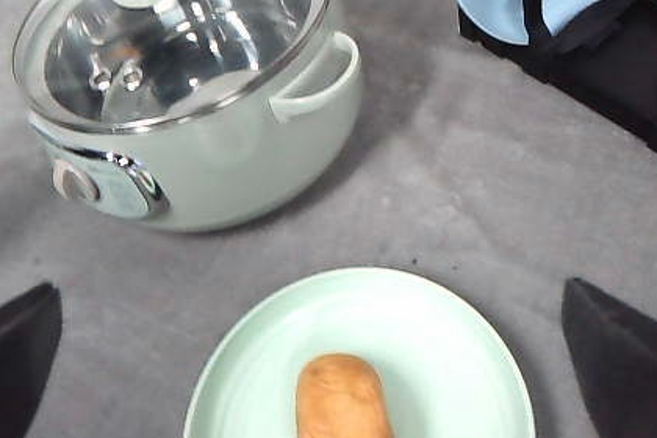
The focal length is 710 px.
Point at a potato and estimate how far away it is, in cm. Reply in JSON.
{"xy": [348, 430], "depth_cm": 37.3}
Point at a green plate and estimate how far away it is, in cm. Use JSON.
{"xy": [252, 418], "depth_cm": 43.6}
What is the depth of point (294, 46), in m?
0.459
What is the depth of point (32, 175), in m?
0.631
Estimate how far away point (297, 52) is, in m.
0.459
